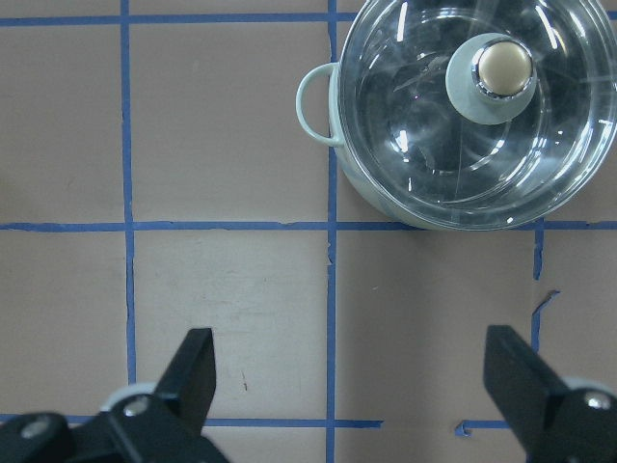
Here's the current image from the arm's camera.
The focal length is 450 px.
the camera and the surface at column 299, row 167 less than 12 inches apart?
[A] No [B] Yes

[A]

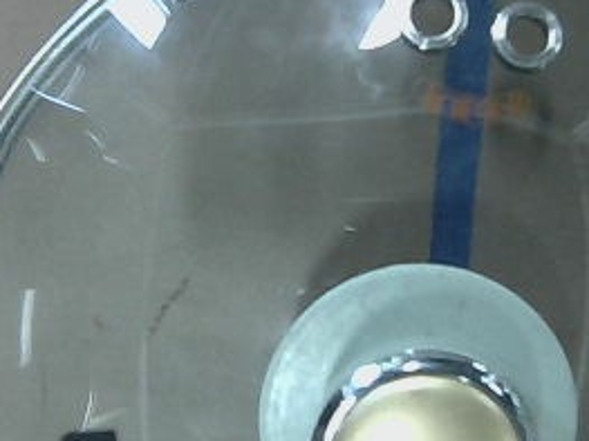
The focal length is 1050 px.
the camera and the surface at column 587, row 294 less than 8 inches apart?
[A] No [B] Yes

[A]

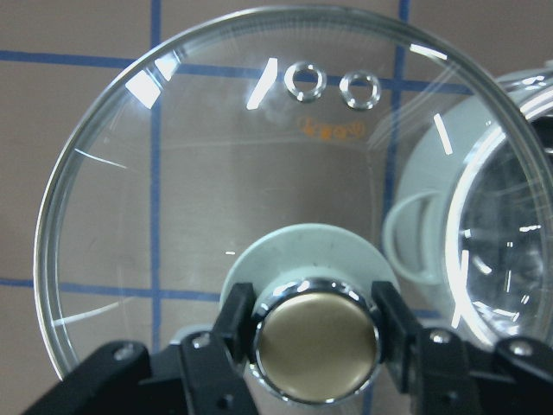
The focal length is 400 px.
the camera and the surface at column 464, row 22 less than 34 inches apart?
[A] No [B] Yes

[B]

